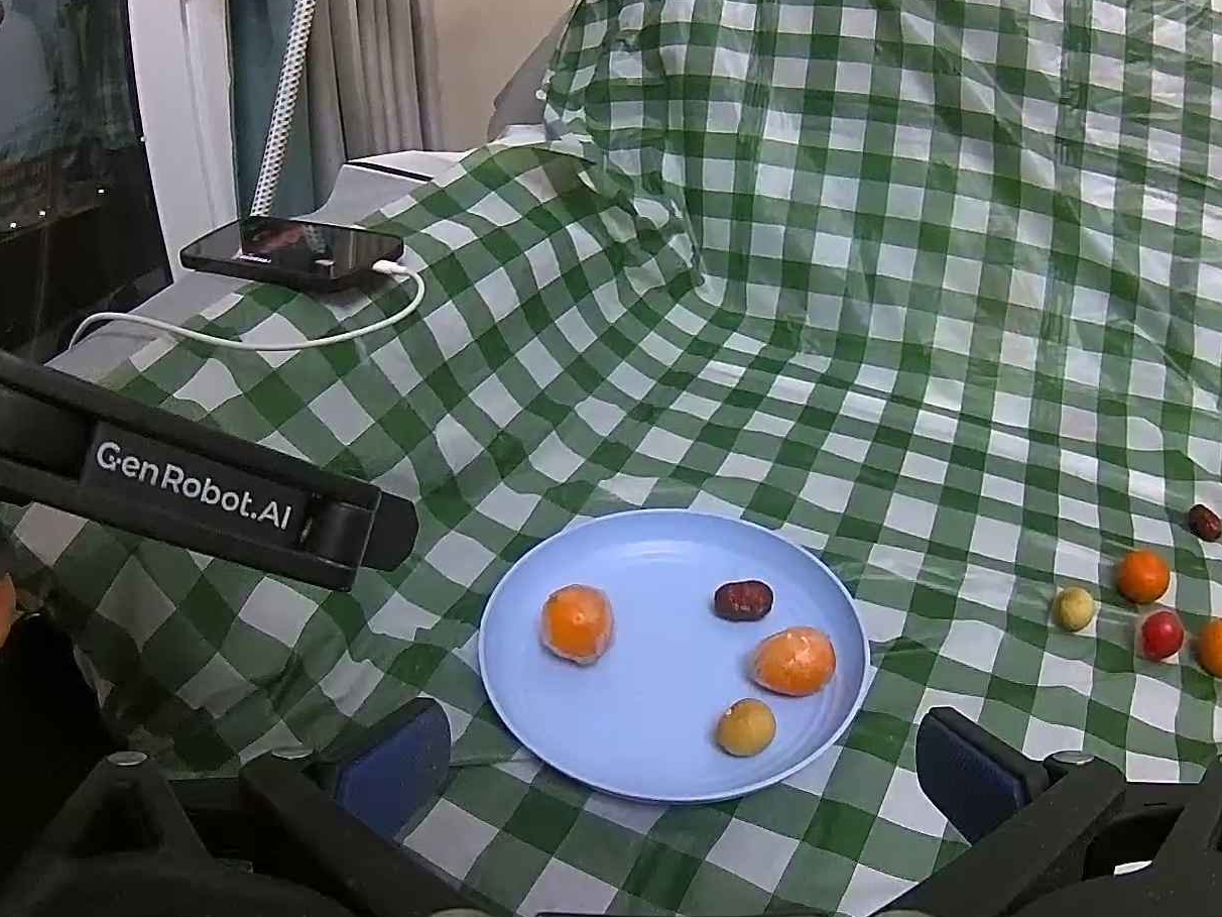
> To shift a digital zoom from framing the plastic-wrapped orange located at (576, 624) to framing the red fruit located at (1157, 634), which horizontal direction must the view pan in the image, right or left?
right
> Would pulling the red fruit located at (1157, 634) toward the small dark date located at (738, 602) mean dragging it to the left in the image?
yes
